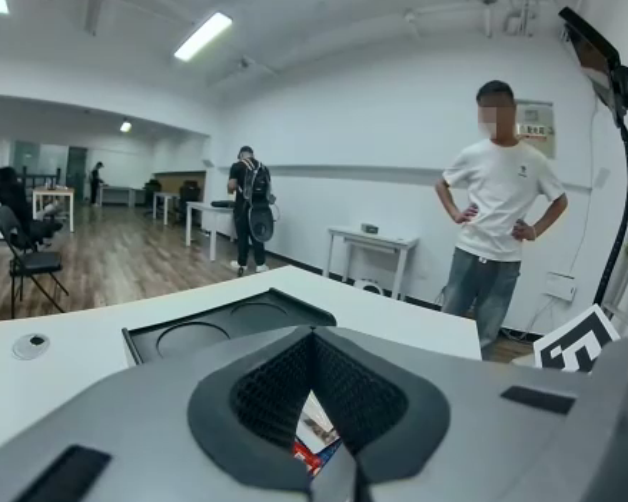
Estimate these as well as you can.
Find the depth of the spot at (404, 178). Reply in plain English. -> Close to 2.18 metres.
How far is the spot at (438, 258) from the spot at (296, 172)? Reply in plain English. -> Somewhere around 2.16 metres.
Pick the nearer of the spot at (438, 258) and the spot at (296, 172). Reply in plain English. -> It looks like the spot at (438, 258) is nearer.
